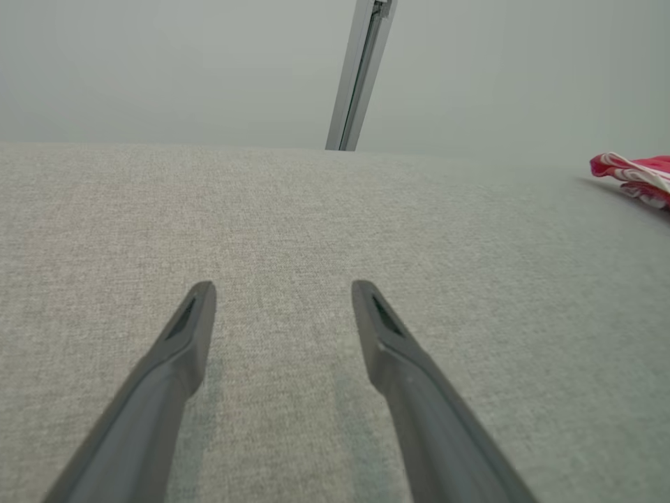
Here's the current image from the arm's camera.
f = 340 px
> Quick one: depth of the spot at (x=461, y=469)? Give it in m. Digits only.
0.06
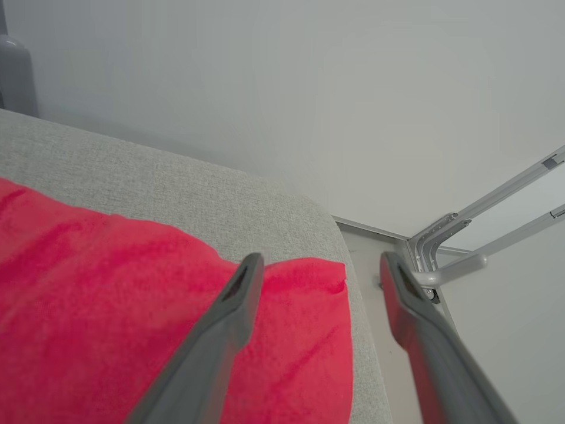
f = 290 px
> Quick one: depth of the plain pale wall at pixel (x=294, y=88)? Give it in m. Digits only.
0.49
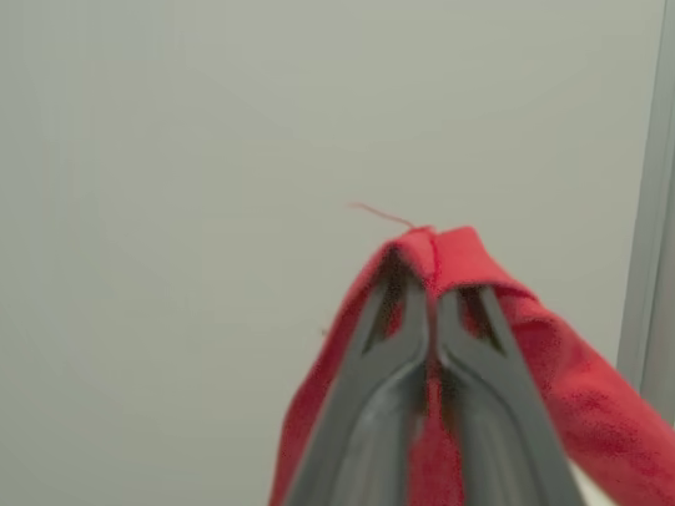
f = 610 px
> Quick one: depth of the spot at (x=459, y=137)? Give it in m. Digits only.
0.46
